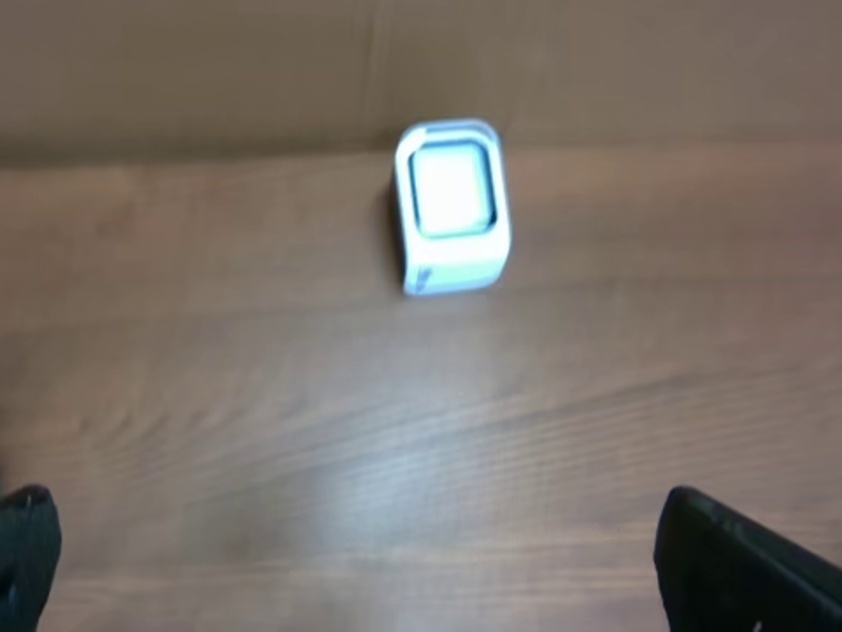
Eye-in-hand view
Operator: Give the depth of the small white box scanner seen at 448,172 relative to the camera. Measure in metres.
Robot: ~0.484 metres.
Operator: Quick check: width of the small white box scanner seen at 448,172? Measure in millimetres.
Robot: ~92 millimetres.
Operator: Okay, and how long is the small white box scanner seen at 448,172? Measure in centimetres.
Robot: ~14.6 centimetres.
